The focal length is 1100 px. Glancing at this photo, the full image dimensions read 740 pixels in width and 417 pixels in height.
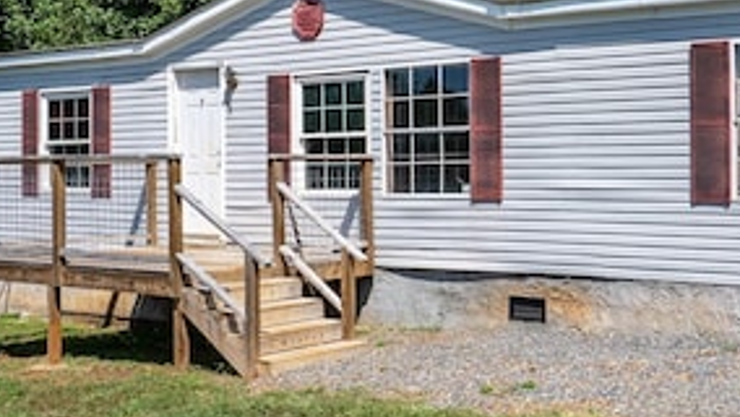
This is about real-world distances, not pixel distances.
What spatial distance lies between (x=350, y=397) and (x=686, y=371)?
8.19 feet

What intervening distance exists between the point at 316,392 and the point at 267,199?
415 centimetres

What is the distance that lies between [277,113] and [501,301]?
3316mm

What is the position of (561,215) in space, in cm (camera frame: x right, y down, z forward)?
(179, 7, 1016)

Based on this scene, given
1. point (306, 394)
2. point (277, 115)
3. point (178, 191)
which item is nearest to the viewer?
point (306, 394)

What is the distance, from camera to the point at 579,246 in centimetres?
1005

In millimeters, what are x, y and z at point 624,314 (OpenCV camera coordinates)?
(2289, 962, 9774)

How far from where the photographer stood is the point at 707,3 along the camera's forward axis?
29.5ft

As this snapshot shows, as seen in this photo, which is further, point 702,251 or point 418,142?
point 418,142

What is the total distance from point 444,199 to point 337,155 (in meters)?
1.32

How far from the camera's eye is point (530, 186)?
10.4 m

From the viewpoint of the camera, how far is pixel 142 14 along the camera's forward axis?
73.8 feet

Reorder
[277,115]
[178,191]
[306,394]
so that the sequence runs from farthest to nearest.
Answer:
[277,115], [178,191], [306,394]

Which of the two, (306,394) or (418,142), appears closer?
(306,394)

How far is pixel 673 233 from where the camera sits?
9375 millimetres

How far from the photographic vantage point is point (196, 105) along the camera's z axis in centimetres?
1315

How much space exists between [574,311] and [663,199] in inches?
55.5

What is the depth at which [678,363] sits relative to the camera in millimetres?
8359

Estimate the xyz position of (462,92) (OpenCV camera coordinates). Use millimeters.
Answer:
(917, -1150, 10865)

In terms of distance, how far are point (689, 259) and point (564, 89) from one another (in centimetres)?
200

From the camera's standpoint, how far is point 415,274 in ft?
36.9

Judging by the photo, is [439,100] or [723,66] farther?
[439,100]

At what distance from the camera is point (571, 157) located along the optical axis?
10085mm
